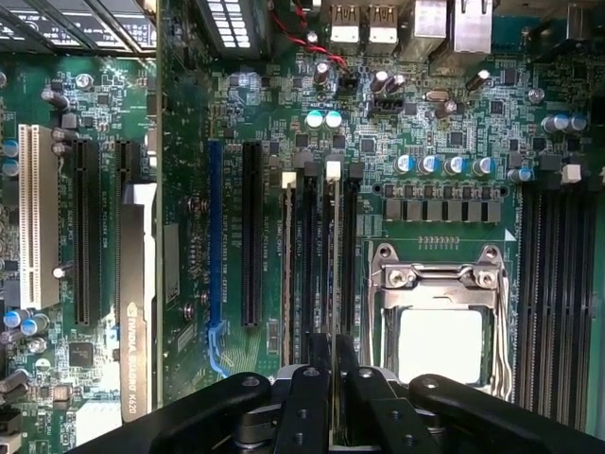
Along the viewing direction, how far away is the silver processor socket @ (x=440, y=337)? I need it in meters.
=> Estimated at 0.186 meters.
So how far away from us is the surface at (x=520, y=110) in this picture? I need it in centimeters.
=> Looks like 19.1 centimeters.
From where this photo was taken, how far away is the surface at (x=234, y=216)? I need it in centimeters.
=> The camera is 18.8 centimeters from the surface at (x=234, y=216).
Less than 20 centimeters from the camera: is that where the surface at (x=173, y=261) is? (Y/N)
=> Y
